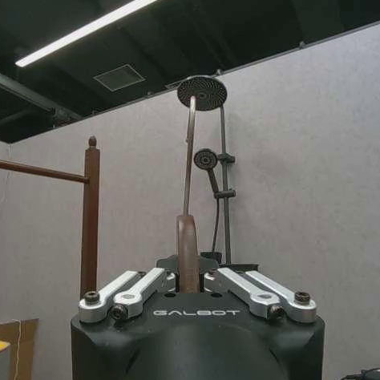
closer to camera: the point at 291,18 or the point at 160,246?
The point at 160,246.

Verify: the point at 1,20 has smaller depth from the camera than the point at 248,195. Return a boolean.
False

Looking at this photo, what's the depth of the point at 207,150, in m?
1.51 metres.

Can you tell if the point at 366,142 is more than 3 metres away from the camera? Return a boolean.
False

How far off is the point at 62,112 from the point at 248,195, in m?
4.11 metres.

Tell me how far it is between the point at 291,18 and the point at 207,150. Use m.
3.39 metres.

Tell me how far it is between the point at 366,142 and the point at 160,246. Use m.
1.14 metres.

